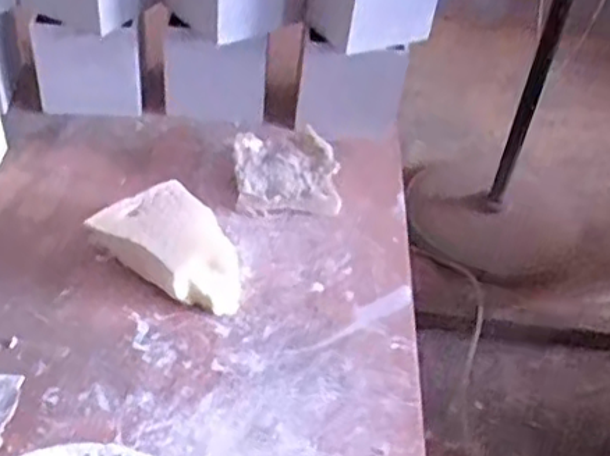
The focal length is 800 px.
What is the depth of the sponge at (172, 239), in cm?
71.1
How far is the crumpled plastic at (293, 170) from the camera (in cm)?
81.3
